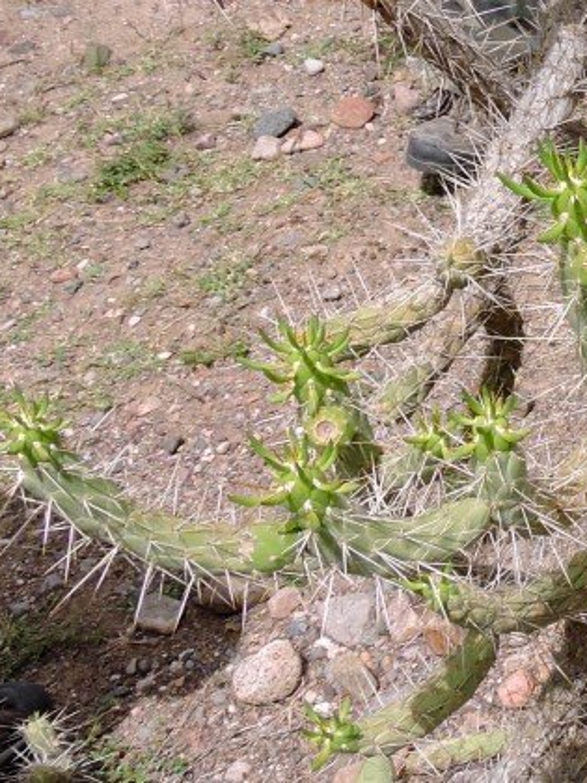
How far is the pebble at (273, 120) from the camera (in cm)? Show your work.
Edge pixels: (251, 130), (300, 120)
True size ≈ 17.7 cm
Apparent size = √((300 − 251)² + (130 − 120)²) = 50 px
Focal length ≈ 1170 px
Distance = focal length × true size ÷ apparent size = 1170 × 17.7 ÷ 50 = 414.2 cm
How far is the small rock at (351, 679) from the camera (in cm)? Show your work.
Edge pixels: (334, 653), (366, 701)
True size ≈ 13.2 cm
Apparent size = √((366 − 334)² + (701 − 653)²) = 58 px
Distance = focal length × true size ÷ apparent size = 1170 × 13.2 ÷ 58 = 266.3 cm
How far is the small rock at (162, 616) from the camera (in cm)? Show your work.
Edge pixels: (138, 607), (180, 621)
True size ≈ 11.1 cm
Apparent size = √((180 − 138)² + (621 − 607)²) = 44 px
Distance = focal length × true size ÷ apparent size = 1170 × 11.1 ÷ 44 = 295.2 cm
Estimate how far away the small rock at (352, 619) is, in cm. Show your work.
Edge pixels: (321, 621), (384, 622)
True size ≈ 15.2 cm
Apparent size = √((384 − 321)² + (622 − 621)²) = 63 px
Distance = focal length × true size ÷ apparent size = 1170 × 15.2 ÷ 63 = 282.3 cm
